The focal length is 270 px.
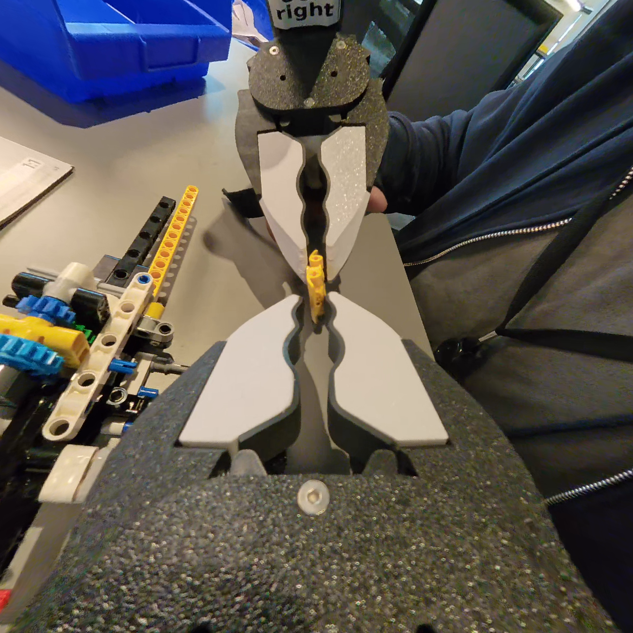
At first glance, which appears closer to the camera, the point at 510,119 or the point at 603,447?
the point at 603,447

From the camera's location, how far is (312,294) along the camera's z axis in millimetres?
142

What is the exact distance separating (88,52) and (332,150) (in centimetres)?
19.0

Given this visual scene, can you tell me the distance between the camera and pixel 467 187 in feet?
0.900

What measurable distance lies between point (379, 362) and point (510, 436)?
0.191 meters

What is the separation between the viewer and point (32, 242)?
0.482 ft

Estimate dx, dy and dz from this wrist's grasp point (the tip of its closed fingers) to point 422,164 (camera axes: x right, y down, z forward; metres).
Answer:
(0.128, -0.173, 0.173)

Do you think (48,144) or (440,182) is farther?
(440,182)

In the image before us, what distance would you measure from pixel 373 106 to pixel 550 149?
0.176 meters

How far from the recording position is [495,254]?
0.236 m

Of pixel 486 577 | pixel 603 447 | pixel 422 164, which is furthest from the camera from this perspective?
pixel 422 164

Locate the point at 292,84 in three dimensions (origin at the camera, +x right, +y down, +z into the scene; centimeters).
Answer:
(-1.4, -13.7, 15.7)

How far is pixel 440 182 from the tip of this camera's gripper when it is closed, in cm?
29.3

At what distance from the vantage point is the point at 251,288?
19.7 cm

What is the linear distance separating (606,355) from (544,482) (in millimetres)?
97

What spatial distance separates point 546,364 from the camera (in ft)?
0.637

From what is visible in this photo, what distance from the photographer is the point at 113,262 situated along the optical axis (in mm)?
146

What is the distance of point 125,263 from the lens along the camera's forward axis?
14.8 centimetres

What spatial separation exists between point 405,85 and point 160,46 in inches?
24.33

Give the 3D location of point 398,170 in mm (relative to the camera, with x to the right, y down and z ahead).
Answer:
(96, -171, 311)

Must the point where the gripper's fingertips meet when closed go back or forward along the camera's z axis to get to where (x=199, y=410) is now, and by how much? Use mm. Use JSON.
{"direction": "back", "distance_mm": 73}

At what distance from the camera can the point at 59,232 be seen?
0.512 feet

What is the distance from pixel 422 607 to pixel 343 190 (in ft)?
0.528

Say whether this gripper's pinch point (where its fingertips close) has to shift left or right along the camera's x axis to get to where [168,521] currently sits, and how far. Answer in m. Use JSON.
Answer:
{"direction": "left", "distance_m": 0.025}

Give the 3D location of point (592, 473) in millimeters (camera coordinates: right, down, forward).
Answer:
(174, 99, 167)

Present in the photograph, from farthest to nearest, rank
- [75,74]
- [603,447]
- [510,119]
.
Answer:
[510,119] > [75,74] > [603,447]

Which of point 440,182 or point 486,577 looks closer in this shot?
point 486,577
